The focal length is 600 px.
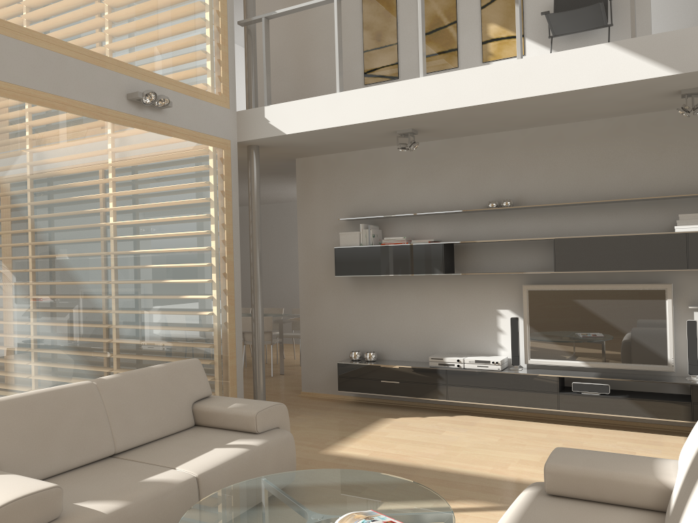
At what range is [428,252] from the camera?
5812 millimetres

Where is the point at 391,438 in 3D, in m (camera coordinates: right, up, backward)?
(0.36, -1.49, -5.07)

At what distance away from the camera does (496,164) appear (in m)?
5.79

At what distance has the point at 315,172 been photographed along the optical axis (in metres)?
6.77

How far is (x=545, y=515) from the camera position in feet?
8.04

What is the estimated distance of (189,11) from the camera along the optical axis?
5374 millimetres

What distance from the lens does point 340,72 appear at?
5.43m

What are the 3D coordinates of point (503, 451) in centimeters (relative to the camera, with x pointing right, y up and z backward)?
(119, -146, -466)

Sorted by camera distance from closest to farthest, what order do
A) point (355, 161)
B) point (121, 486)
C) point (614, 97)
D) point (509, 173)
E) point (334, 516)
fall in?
point (334, 516) → point (121, 486) → point (614, 97) → point (509, 173) → point (355, 161)

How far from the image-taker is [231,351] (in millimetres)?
5741

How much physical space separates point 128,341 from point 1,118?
1.82 metres

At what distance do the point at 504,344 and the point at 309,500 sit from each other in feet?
11.1

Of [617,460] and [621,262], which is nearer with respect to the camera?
[617,460]

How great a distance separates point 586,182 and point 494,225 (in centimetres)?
91

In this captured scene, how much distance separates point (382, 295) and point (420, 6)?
2.84 metres

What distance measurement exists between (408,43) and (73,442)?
4.86 meters

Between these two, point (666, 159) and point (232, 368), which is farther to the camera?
point (232, 368)

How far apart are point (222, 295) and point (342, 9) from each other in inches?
134

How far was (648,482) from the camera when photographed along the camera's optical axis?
2.46 metres

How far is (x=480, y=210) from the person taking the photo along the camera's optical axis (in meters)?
5.72

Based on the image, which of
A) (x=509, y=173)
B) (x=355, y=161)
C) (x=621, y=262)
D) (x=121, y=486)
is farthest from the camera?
(x=355, y=161)

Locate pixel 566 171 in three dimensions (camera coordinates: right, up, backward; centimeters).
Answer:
(198, 81, -549)

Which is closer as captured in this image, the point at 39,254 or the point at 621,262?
the point at 39,254
